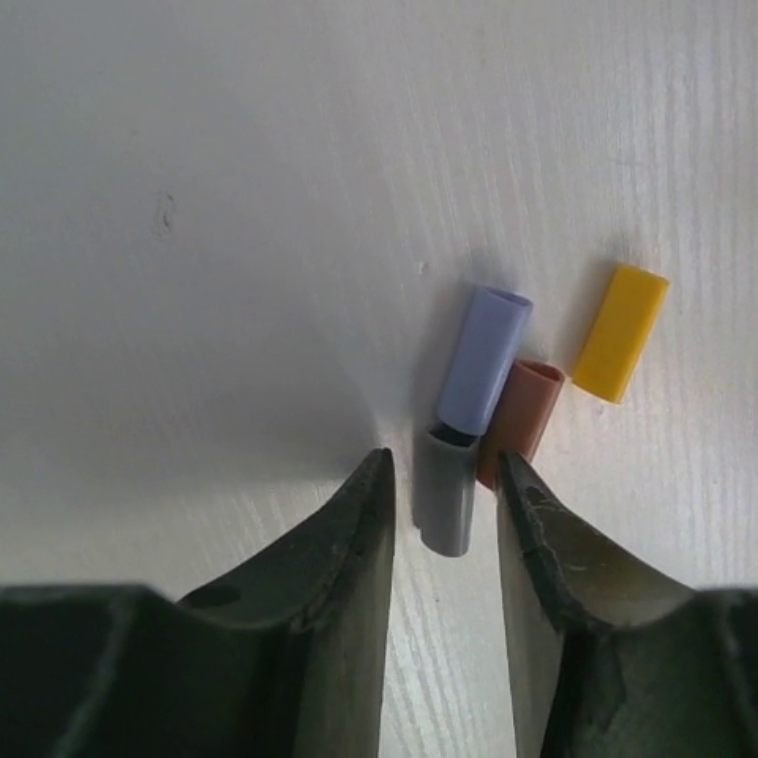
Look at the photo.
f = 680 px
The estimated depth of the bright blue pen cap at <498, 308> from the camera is 14.0 cm.
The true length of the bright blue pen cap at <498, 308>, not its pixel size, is 3.1 cm.
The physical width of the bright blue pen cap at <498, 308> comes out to 1.2 cm.
